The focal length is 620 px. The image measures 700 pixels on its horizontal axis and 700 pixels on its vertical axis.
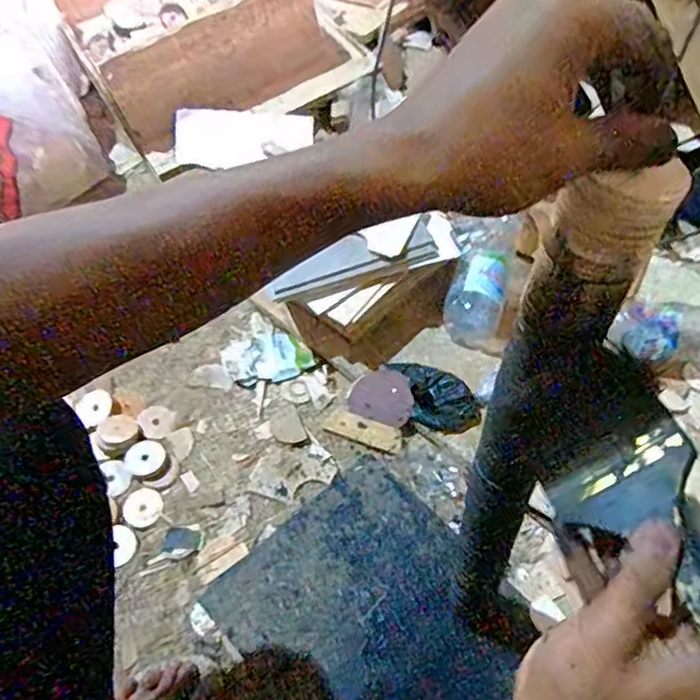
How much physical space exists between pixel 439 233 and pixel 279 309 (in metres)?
0.276

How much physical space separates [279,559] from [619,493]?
22.13 inches

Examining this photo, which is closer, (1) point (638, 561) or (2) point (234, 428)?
(1) point (638, 561)

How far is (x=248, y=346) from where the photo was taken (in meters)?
0.961

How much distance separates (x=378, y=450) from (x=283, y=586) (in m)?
0.221

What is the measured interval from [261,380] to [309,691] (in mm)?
534

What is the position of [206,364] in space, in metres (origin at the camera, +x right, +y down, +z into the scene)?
(-0.221, 0.025, 0.968)

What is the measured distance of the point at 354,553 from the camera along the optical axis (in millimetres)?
774

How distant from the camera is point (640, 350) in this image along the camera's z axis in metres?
0.904

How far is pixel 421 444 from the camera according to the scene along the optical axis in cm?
85.8

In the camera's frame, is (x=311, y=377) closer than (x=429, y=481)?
No

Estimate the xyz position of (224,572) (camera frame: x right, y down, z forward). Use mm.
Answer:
(-158, 280, 769)

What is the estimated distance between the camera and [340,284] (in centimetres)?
88.2

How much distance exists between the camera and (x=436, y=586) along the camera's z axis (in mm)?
734

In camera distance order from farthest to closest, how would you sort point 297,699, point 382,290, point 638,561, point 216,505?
point 382,290
point 216,505
point 297,699
point 638,561

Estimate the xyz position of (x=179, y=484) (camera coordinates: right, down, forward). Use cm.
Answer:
(-22.8, 18.1, 83.3)

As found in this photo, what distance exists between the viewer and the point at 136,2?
1.420m

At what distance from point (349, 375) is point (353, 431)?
10.1 centimetres

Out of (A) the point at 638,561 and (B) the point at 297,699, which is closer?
(A) the point at 638,561

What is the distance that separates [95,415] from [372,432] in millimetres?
385

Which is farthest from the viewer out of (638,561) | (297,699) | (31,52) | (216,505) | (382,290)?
(31,52)

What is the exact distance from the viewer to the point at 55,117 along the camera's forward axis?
1150 millimetres

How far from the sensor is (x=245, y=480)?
838 mm
